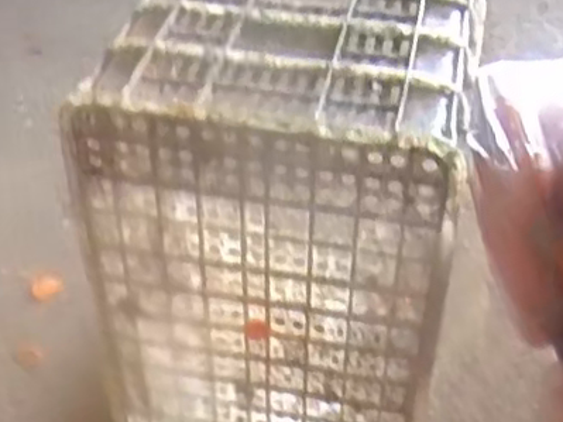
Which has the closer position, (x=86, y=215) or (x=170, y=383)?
(x=86, y=215)

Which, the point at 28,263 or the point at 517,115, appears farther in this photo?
the point at 28,263

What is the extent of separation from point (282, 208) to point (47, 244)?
1.954ft

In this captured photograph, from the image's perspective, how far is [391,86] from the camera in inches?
28.75

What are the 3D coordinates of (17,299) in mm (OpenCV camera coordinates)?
(-348, 117, 1178)

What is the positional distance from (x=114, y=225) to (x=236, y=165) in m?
0.135

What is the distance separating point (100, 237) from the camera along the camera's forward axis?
801mm

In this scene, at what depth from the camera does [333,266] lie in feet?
2.522

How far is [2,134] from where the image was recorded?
139.5 cm

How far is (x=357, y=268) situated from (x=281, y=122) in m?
0.158

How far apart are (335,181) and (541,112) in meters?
0.221

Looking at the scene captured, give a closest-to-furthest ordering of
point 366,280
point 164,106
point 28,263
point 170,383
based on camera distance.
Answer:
point 164,106 → point 366,280 → point 170,383 → point 28,263

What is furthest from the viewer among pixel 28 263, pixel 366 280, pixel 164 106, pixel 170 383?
pixel 28 263

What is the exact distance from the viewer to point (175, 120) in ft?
2.323

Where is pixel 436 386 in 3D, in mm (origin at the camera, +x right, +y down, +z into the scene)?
(187, 211, 1071)

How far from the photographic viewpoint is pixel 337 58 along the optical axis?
741 mm

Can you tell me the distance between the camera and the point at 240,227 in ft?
2.502

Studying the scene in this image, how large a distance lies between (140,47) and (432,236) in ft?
0.972

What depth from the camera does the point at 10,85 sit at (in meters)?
1.501

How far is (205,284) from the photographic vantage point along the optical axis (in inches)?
32.29

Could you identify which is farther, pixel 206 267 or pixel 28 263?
pixel 28 263

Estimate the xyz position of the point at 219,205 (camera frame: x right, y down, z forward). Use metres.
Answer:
(-0.053, -0.005, 0.755)

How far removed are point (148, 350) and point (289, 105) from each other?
31.9cm
